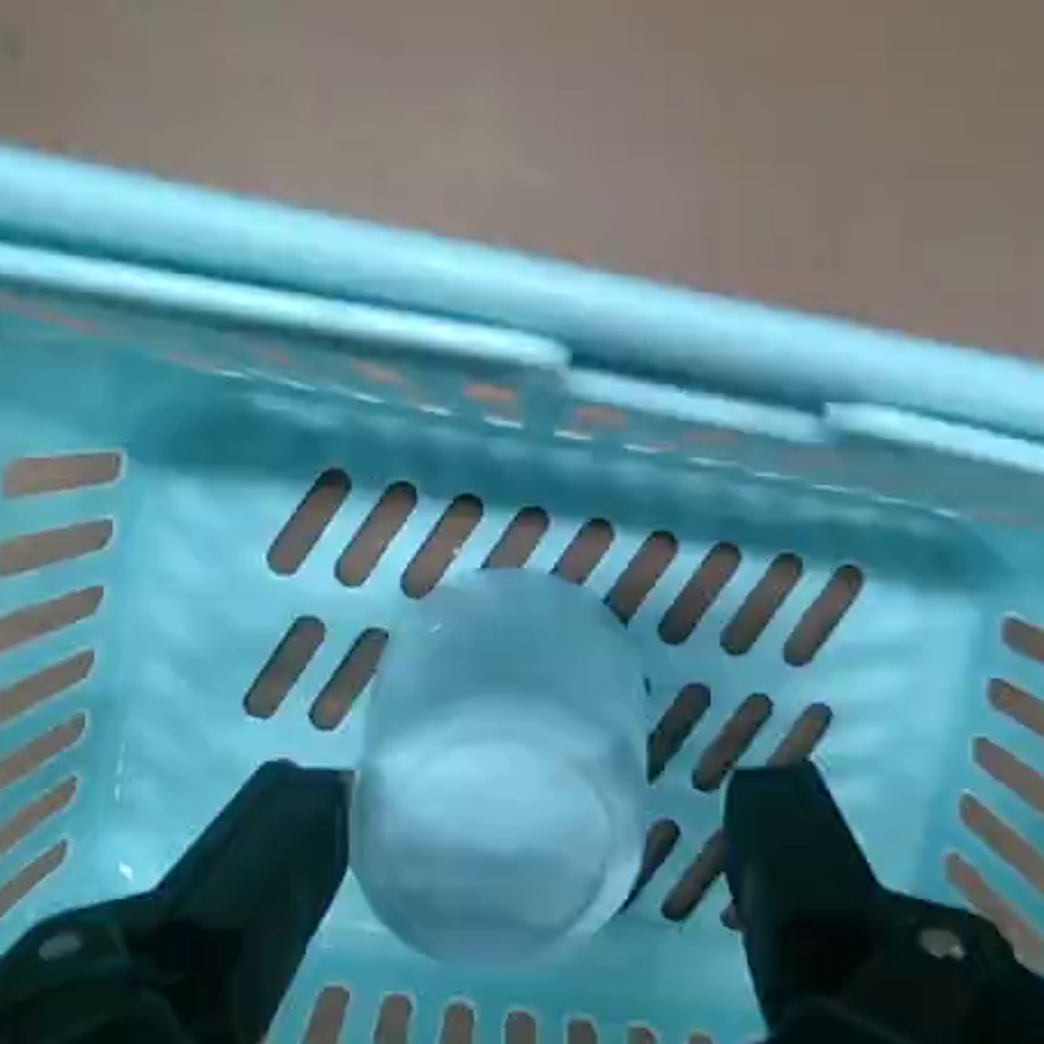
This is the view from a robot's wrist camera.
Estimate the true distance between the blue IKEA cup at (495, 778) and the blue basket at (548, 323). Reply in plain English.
Around 93 mm.

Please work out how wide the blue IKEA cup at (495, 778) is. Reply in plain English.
Best guess: 54 mm.

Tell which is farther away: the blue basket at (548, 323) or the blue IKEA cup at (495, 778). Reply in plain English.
Probably the blue IKEA cup.

